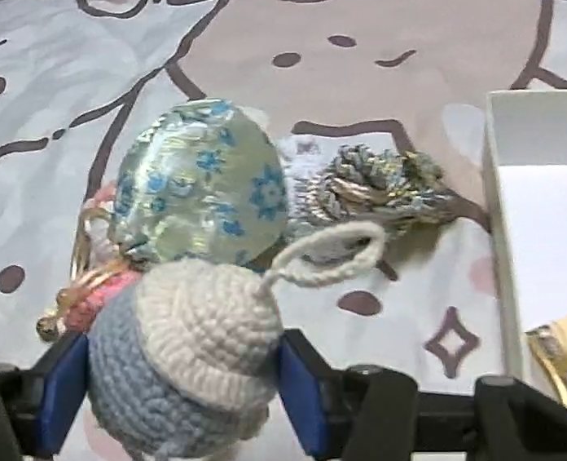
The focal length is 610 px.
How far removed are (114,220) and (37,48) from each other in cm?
34.2

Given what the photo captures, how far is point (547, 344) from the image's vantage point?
0.239 meters

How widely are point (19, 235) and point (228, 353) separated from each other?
0.298 m

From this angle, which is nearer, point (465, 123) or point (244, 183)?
point (244, 183)

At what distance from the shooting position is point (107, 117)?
44.3 cm

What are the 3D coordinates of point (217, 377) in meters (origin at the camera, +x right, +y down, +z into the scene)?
(-0.013, 0.029, 0.119)

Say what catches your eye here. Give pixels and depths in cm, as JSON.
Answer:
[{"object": "round floral pouch", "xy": [204, 195], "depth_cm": 29.0}, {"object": "blue-and-cream crocheted ball", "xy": [183, 346], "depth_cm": 11.8}, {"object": "grey braided knot", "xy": [371, 191], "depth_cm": 29.0}]

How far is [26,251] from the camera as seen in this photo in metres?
0.359

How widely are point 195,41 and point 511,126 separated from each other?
0.938 ft

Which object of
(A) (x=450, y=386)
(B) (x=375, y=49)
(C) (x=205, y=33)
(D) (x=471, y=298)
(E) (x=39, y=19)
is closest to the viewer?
(A) (x=450, y=386)

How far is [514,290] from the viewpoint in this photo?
0.238 meters

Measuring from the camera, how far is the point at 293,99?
0.425 meters

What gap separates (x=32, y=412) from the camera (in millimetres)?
90

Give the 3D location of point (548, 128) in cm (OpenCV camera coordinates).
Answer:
(15.5, -5.6, 32.5)

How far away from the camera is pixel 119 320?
0.405ft

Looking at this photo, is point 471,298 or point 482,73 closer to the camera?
point 471,298

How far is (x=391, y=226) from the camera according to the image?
307 millimetres
